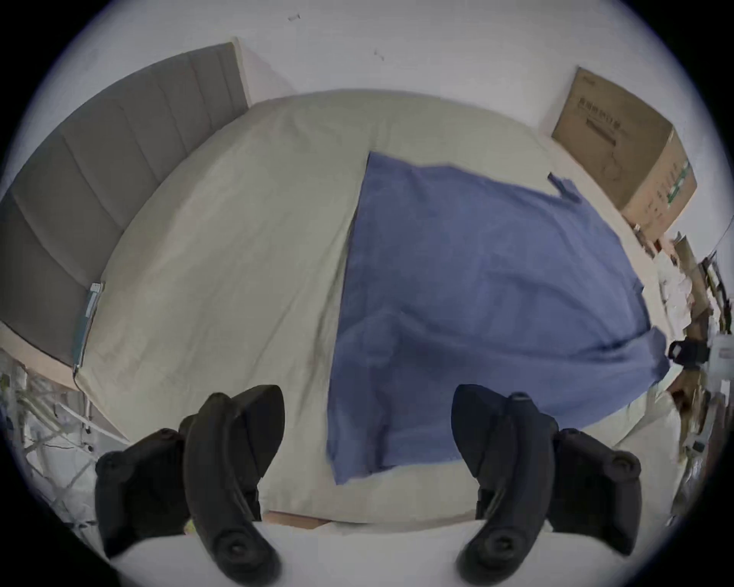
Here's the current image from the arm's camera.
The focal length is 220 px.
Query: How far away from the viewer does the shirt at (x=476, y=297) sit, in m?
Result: 0.193 m
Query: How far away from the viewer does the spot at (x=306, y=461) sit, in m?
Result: 0.125 m
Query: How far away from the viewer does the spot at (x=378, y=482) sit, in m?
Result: 0.118 m
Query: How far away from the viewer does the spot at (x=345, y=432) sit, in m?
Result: 0.139 m
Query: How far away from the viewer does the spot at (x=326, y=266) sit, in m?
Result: 0.211 m
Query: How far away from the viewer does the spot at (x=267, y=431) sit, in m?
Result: 0.073 m
